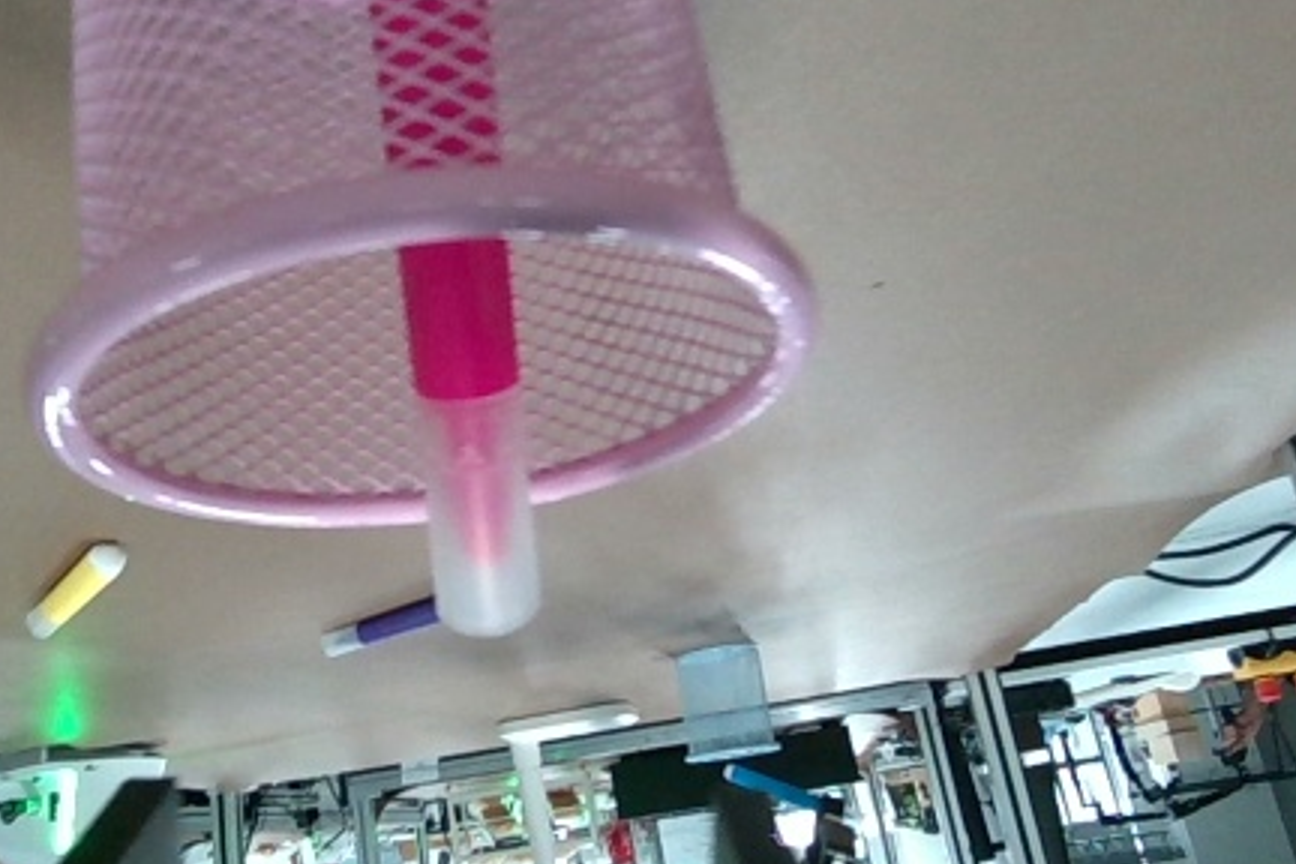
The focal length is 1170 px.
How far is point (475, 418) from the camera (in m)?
0.16
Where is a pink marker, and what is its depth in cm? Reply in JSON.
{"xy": [448, 334], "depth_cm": 15.6}
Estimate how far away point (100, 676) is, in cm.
78.9
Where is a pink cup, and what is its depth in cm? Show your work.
Pixel: (241, 61)
Edges: (79, 169), (730, 169)
Apparent size = 730 - 79 = 651 px
True size ≈ 6.5 cm
Depth = focal length · true size / apparent size = 1170 · 6.5 / 651 = 11.7 cm
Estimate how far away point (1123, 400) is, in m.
0.51
